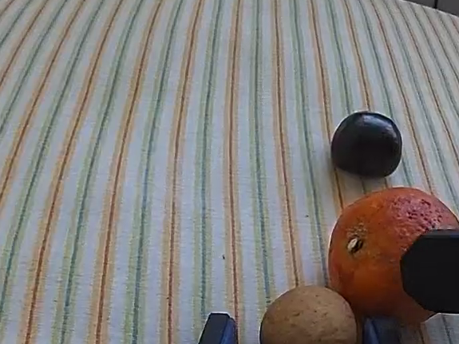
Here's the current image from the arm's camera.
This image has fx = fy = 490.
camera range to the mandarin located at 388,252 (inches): 4.6
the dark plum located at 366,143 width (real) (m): 0.025
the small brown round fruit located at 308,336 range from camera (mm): 108
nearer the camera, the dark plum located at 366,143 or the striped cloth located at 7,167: striped cloth
